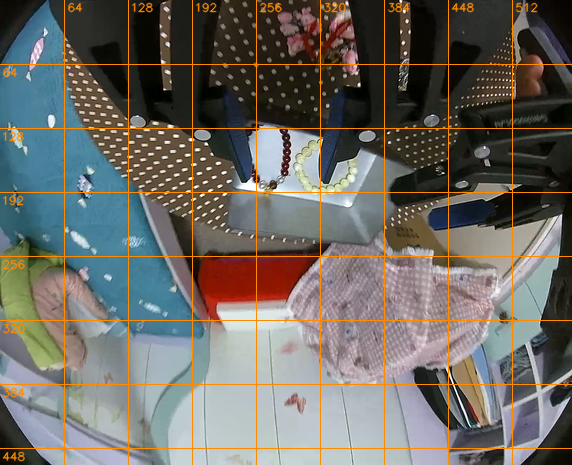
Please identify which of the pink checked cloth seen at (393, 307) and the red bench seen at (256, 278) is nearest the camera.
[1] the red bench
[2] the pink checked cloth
2
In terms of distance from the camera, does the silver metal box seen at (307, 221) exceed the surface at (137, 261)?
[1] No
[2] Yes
1
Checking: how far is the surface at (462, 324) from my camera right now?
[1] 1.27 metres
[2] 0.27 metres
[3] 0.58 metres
3
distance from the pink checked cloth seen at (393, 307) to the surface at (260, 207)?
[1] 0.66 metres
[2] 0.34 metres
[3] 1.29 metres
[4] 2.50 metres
1
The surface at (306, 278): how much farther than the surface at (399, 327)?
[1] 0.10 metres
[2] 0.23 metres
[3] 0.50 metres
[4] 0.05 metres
3
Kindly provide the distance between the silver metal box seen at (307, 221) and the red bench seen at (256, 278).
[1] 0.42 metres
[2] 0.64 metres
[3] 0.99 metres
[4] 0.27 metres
3
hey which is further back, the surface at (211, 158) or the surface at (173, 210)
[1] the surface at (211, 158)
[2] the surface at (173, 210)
2
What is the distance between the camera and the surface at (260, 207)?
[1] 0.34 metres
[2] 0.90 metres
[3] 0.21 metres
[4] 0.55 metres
3
